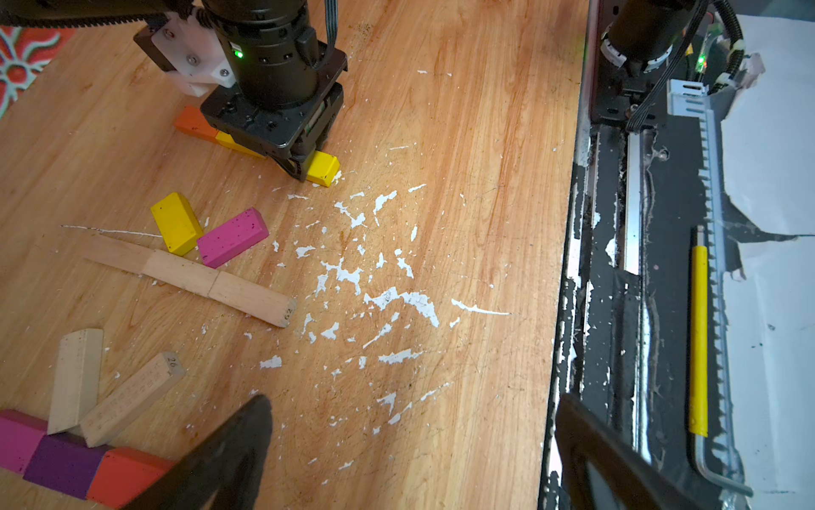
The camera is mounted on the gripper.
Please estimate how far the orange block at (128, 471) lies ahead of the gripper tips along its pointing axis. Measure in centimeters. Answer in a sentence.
For the fingertips to be even with the orange block at (128, 471), the arm must advance 6 cm.

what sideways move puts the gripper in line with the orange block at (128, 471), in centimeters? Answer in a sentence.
I need to move sideways to line up with the orange block at (128, 471), and the move is 22 cm left.

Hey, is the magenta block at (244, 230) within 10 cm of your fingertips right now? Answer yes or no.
No.

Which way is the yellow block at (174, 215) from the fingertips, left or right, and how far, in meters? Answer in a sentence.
Measured left/right from the fingertips, the yellow block at (174, 215) sits 0.24 m left.

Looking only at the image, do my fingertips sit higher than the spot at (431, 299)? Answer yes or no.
No.

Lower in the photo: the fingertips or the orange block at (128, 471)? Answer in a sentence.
In the photo, the orange block at (128, 471) appears lower than the fingertips.

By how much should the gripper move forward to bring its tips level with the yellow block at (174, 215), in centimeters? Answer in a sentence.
The remaining forward travel before the fingers are even with the yellow block at (174, 215) is 21 cm.

